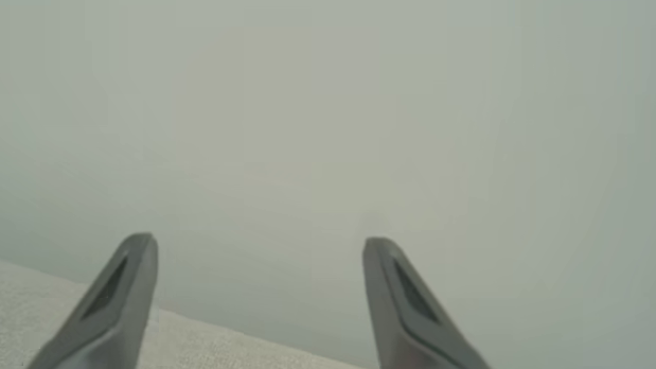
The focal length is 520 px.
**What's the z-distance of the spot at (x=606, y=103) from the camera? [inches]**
Roughly 20.7 in.

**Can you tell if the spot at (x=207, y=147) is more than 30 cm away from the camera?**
Yep.

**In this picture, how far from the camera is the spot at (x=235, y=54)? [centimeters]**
Roughly 54.9 cm.

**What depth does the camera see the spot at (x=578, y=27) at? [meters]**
Roughly 0.509 m.

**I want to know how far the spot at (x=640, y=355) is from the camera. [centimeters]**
Roughly 60.0 cm.

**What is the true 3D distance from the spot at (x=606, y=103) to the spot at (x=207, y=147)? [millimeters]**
Roughly 399 mm.

